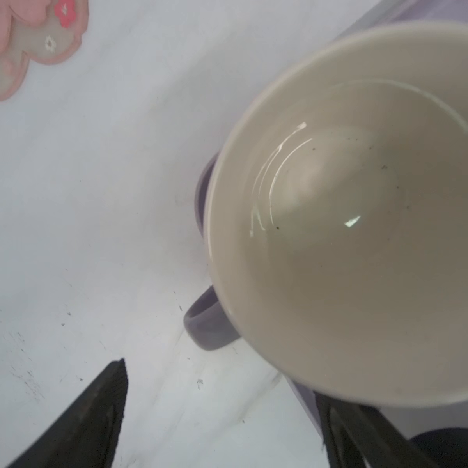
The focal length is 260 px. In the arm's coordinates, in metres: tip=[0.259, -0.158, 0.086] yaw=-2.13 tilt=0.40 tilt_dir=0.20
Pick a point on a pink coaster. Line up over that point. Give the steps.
Pink coaster: at (4, 31)
Going straight down, the gripper lands at: (255, 290)
Error right in the picture ≈ -0.182 m
Error up in the picture ≈ 0.162 m
Picture right, in the arm's axes = (cos(yaw), sin(yaw)) = (cos(-2.13), sin(-2.13)) = (-0.531, -0.848)
Picture up, in the arm's axes = (-sin(yaw), cos(yaw)) = (0.848, -0.531)
Move = error right × picture right + error up × picture up = -0.182 × (-0.531, -0.848) + 0.162 × (0.848, -0.531) = (0.234, 0.068) m
Goal = tip + move = (0.259, -0.158) + (0.234, 0.068) = (0.493, -0.090) m
Distance to move = √(0.234² + 0.068²) = 0.244 m
Already lined up (within 0.02 m)? 0.244 ≥ 0.02, so no
